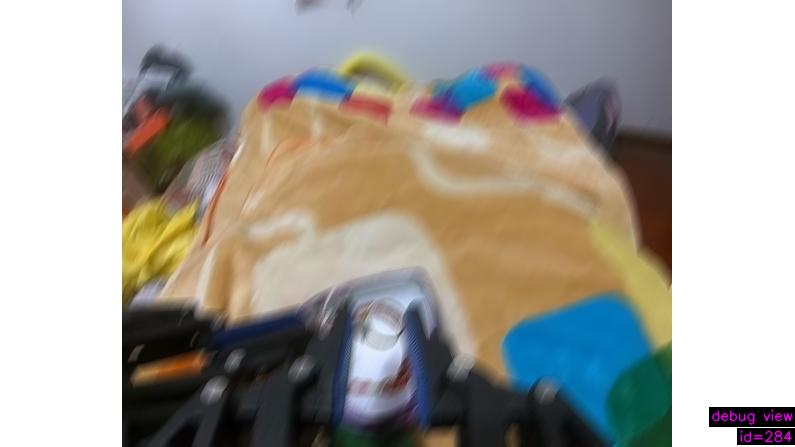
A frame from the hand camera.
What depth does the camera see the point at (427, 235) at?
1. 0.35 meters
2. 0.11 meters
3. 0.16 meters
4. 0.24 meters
4. 0.24 meters
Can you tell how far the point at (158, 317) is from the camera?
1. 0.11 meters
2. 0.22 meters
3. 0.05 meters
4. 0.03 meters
1. 0.11 meters
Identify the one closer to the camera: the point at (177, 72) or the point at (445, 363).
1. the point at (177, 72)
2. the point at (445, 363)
2. the point at (445, 363)
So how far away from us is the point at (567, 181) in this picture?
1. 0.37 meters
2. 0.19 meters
1. 0.37 meters
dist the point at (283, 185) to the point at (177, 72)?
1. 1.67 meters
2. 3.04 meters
1. 1.67 meters
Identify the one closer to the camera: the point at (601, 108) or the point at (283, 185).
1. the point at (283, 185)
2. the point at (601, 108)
1. the point at (283, 185)
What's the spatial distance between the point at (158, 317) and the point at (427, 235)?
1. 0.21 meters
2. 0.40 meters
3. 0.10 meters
1. 0.21 meters
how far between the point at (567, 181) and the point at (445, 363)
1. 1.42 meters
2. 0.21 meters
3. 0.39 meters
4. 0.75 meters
3. 0.39 meters
